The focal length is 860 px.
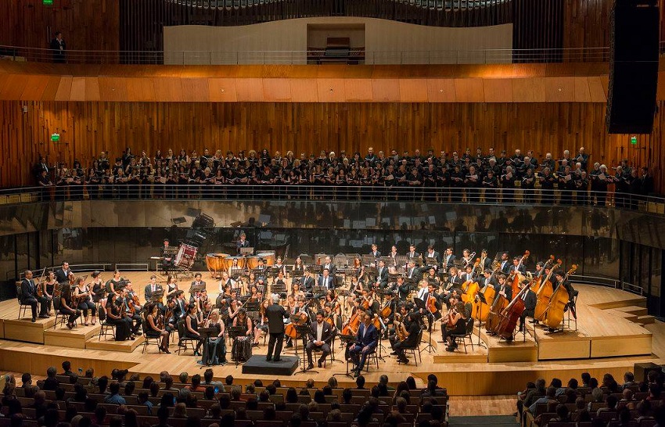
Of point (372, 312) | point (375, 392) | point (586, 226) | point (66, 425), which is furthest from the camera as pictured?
point (586, 226)

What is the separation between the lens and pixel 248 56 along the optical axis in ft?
72.1

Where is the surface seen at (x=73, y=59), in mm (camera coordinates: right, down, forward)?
(-6665, -3963, 22172)

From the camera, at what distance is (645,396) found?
364 inches

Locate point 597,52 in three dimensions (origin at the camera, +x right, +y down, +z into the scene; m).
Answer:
(6.44, -3.91, 20.92)

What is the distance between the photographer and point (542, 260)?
66.1 ft

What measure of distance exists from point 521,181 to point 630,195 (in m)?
2.34

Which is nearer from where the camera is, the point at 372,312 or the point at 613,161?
the point at 372,312

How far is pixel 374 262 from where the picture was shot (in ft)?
56.1

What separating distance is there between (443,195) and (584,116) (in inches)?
174

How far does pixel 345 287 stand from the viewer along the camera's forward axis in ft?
58.9

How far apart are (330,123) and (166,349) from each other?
9896 mm

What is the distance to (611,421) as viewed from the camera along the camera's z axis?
8.03 metres

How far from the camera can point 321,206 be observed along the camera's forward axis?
20.3 metres

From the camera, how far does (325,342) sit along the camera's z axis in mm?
13461

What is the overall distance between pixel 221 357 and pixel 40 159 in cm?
978

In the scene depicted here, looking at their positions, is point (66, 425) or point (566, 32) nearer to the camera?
point (66, 425)

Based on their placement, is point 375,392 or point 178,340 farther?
point 178,340

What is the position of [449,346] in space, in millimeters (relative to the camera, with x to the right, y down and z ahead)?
(1908, 2163, 14031)

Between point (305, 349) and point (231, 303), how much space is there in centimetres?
145

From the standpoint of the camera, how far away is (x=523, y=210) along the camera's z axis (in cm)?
1947

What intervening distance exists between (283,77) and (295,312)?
345 inches

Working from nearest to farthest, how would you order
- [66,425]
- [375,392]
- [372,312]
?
1. [66,425]
2. [375,392]
3. [372,312]
